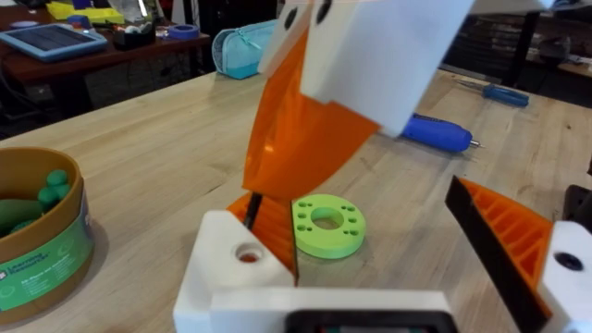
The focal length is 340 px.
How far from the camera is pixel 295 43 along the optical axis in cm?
13.8

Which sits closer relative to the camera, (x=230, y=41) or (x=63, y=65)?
(x=230, y=41)

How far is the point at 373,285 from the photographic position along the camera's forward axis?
335mm

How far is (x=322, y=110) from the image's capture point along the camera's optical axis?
9.4cm

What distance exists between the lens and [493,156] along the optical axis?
555mm

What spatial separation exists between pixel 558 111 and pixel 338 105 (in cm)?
85.2

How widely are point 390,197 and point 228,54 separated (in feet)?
1.595

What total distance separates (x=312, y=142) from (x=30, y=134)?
0.588 m

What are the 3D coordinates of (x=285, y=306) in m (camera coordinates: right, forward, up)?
(-0.003, 0.122, -0.049)

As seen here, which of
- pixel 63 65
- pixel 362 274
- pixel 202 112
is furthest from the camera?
pixel 63 65

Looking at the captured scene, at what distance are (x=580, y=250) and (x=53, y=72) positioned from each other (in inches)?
49.44

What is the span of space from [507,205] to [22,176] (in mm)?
398

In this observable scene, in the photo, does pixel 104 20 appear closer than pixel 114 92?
Yes

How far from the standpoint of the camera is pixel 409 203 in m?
0.442

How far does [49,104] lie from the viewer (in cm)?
206.8

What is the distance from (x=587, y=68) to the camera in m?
1.394

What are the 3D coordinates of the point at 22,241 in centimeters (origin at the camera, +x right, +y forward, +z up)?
(-19.2, 23.9, -5.1)

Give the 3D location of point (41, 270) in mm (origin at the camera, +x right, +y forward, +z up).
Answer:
(-197, 264, -79)

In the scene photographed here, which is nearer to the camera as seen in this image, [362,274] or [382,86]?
[382,86]

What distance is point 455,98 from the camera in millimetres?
753

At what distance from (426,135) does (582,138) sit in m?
0.334

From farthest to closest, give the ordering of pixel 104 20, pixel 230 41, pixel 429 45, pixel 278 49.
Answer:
1. pixel 104 20
2. pixel 230 41
3. pixel 278 49
4. pixel 429 45

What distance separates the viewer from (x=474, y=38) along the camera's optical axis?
159.7cm
